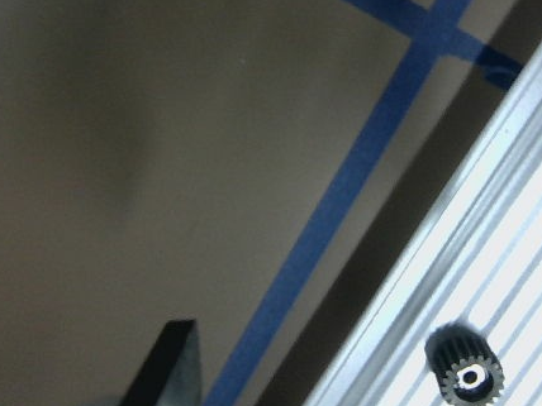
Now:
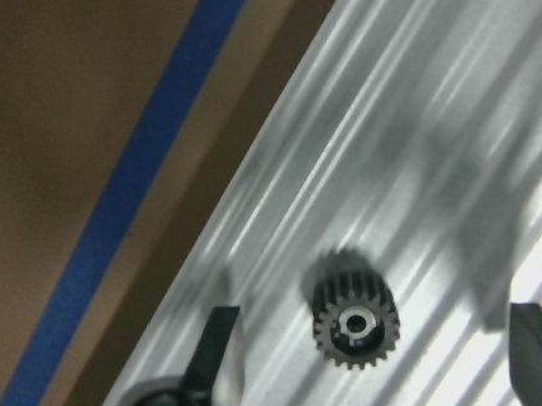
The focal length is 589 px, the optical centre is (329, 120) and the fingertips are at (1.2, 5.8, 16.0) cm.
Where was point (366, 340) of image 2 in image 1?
[478, 389]
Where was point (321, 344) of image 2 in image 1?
[445, 394]
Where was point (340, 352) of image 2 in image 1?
[460, 399]
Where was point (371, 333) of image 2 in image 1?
[482, 384]
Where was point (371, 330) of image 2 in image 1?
[482, 382]
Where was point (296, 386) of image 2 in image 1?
out of view
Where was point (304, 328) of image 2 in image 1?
[425, 379]
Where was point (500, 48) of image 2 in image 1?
out of view
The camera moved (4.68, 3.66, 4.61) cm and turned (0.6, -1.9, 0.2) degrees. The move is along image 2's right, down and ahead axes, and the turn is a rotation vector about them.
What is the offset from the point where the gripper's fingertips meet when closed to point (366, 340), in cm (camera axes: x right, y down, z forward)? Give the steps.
Same point in image 1: (478, 389)
Lens distortion: small
Corrected for the turn = (478, 389) rotated by (-0.6, 1.9, -0.2) degrees = (501, 398)
Shift in x = 501 − 366 = 135 px
Pixels from centre = 501 − 329 = 172 px
Depth = (focal length × move right − pixels from centre × move ahead) / shift = (589 × 4.68 − 172 × 4.61) / 135 = (2756.52 − 792.92) / 135 = 1963.6 / 135 = 14.5 cm
Right of the camera = (x − centre x) × depth / focal length = (366 − 329) × 14.5 / 589 = 0.9 cm
Down from the camera = (y − centre y) × depth / focal length = (340 − 120) × 14.5 / 589 = 5.4 cm
From the fingertips = (right, down, depth) − fingertips = (0.9, 5.4, 14.5) − (1.2, 5.8, 16.0) = (-0.3, -0.4, -1.5) cm
Between the fingers? yes
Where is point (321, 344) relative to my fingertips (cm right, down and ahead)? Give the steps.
Same point in image 1: (445, 394)
Lens distortion: small
Corrected for the turn = (445, 394) rotated by (-0.6, 1.9, -0.2) degrees = (467, 403)
Shift in x = 467 − 321 = 146 px
Pixels from centre = 467 − 329 = 138 px
Depth = (focal length × move right − pixels from centre × move ahead) / shift = (589 × 4.68 − 138 × 4.61) / 146 = (2756.52 − 636.18) / 146 = 2120.34 / 146 = 14.5 cm
Right of the camera = (x − centre x) × depth / focal length = (321 − 329) × 14.5 / 589 = -0.2 cm
Down from the camera = (y − centre y) × depth / focal length = (344 − 120) × 14.5 / 589 = 5.5 cm
From the fingertips = (right, down, depth) − fingertips = (-0.2, 5.5, 14.5) − (1.2, 5.8, 16.0) = (-1.4, -0.3, -1.5) cm
Between the fingers? yes
